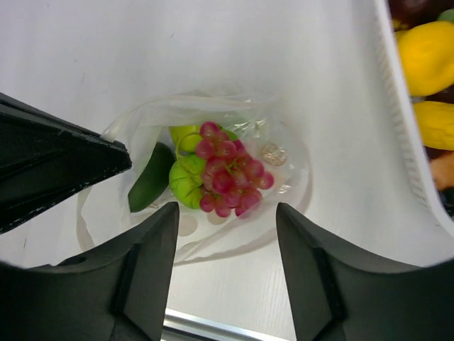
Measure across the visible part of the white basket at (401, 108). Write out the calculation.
Actual span ≈ 22.5 cm
Edges: (375, 15), (438, 223)
Span in the image = √((438 - 375)² + (223 - 15)²) = 217 px
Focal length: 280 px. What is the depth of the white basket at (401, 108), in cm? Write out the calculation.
Distance = focal length × actual span / span in the image = 280 × 22.5 / 217 = 29.0 cm
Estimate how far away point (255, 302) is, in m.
0.38
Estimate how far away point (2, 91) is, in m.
0.45
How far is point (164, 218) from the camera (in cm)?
11.9
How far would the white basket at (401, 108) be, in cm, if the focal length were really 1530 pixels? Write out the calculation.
Distance = focal length × actual span / span in the image = 1530 × 22.5 / 217 = 158.6 cm
